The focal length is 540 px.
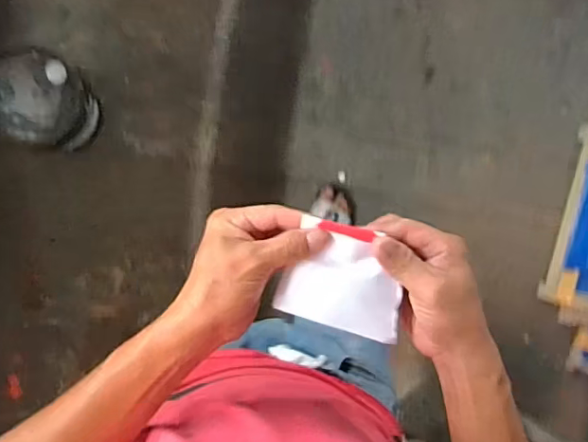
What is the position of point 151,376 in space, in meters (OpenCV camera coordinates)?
(-0.108, 0.118, 0.414)

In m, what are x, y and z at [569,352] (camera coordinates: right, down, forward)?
(0.741, 0.352, 1.395)

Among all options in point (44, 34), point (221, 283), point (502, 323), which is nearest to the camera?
point (221, 283)

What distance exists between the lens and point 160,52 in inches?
54.45

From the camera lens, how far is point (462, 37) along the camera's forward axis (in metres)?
1.417

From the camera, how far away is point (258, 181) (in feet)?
4.514

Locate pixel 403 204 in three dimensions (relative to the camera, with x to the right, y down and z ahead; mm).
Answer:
(294, -44, 1428)

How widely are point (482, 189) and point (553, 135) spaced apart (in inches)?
9.29

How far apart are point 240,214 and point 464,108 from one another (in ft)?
3.778

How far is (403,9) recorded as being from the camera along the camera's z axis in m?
1.428

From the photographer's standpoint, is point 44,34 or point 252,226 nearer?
point 252,226

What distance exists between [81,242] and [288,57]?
69.6 centimetres

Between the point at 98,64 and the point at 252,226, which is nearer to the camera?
the point at 252,226

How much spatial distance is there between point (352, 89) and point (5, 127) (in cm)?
80.5

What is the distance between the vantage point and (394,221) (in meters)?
0.436

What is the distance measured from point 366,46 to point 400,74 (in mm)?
112

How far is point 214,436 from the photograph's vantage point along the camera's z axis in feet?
1.267

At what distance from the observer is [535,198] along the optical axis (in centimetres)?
142.4

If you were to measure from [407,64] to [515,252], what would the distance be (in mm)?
589

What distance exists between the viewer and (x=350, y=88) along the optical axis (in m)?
1.425

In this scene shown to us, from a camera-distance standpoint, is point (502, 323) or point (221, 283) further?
point (502, 323)

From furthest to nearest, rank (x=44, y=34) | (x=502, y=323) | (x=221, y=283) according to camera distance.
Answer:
(x=502, y=323)
(x=44, y=34)
(x=221, y=283)

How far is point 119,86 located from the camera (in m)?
1.373
